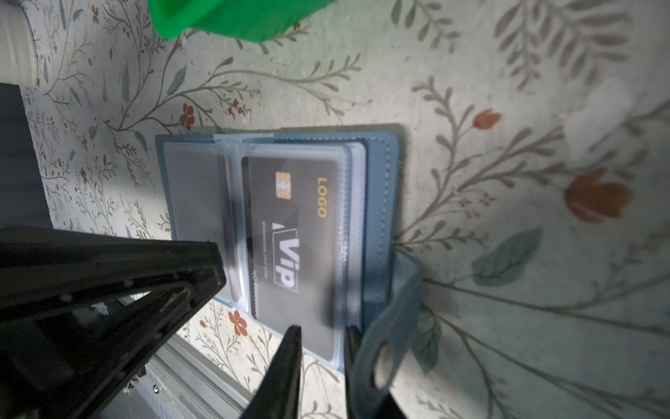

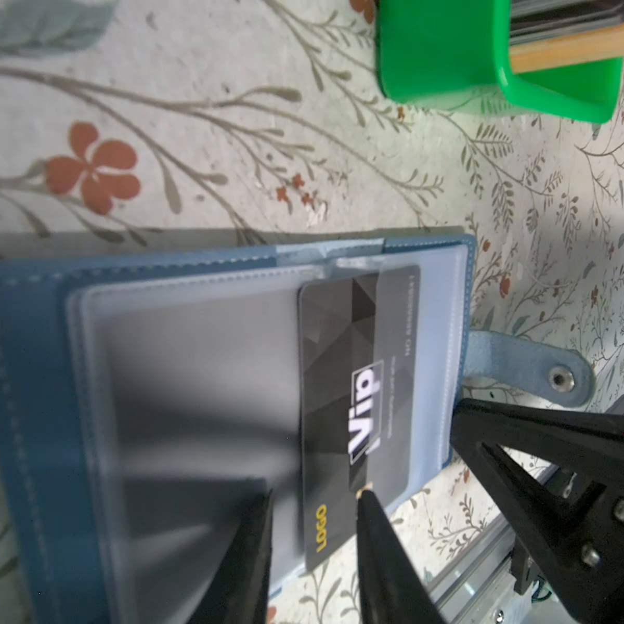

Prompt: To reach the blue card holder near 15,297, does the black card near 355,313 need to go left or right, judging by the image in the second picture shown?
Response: left

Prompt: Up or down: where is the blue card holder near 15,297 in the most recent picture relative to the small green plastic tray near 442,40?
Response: down

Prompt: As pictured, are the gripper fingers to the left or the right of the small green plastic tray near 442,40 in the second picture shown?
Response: left

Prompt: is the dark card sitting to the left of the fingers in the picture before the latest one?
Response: yes

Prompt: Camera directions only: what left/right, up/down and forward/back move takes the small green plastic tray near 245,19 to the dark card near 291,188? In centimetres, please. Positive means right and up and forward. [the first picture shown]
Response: (1.4, -5.5, 1.9)

